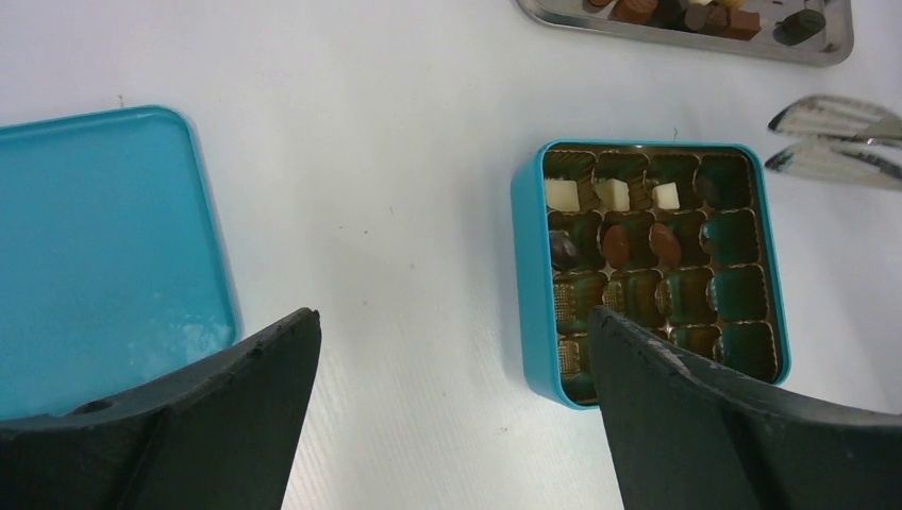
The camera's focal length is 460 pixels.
Quick one, camera's view: which side of the round dark chocolate at (x=565, y=254) is farther from the gripper, right or left?
(A) right (B) left

A

Tapping the round dark chocolate at (x=565, y=254) on its right side as the camera sees it: will that move the round dark chocolate at (x=565, y=254) away from the lid at (x=117, y=312)?
(A) no (B) yes

A

